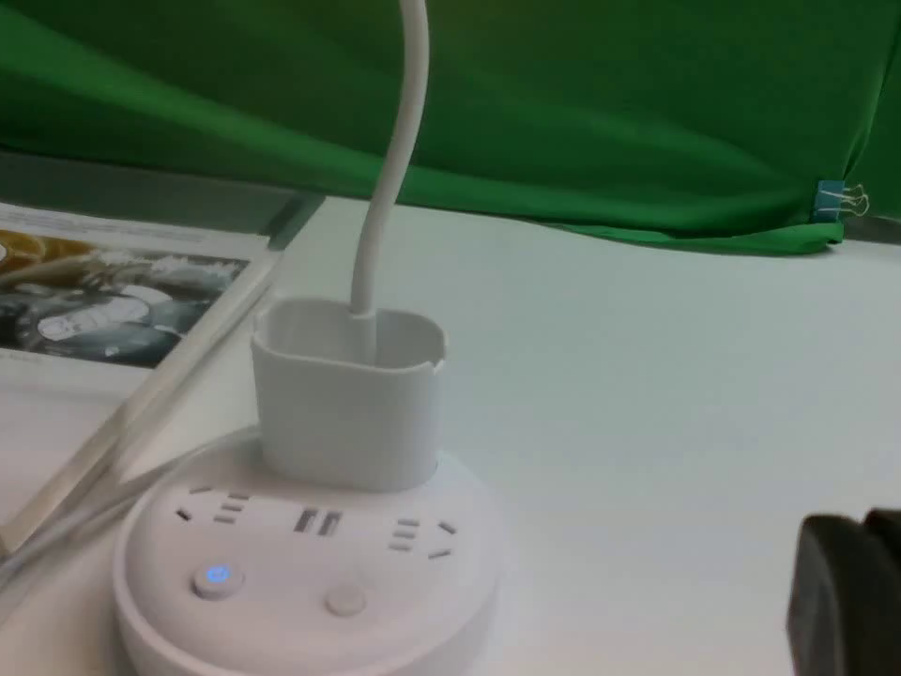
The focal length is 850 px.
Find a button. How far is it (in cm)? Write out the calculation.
Position in the image: (218, 578)
Opposite edges: (192, 581), (243, 581)
Size in the image = 243 - 192 = 51 px
Real size ≈ 1.5 cm
Depth = focal length · real size / size in the image = 850 · 1.5 / 51 = 25.0 cm
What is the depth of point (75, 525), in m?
0.32
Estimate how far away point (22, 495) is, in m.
0.29
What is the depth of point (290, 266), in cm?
52.6
